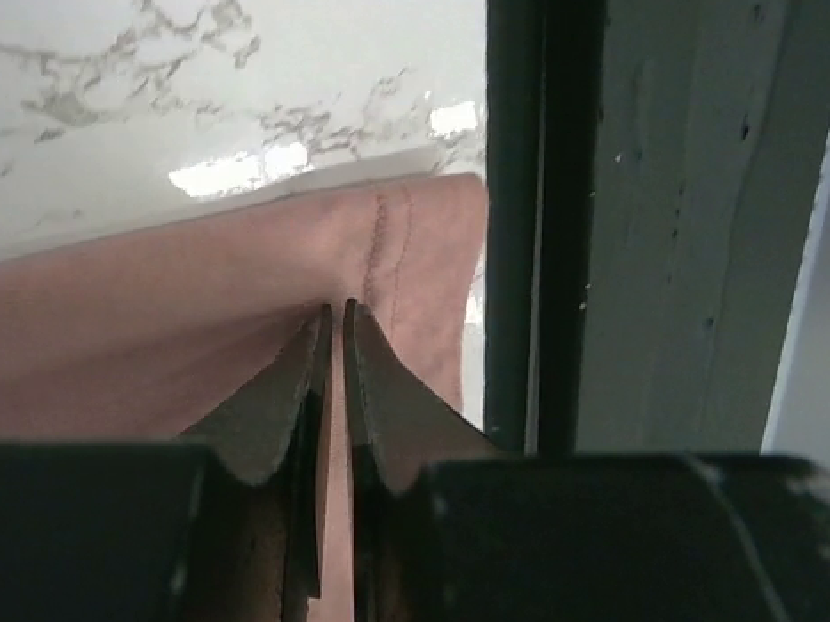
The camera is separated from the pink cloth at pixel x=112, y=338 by 12.8 centimetres.
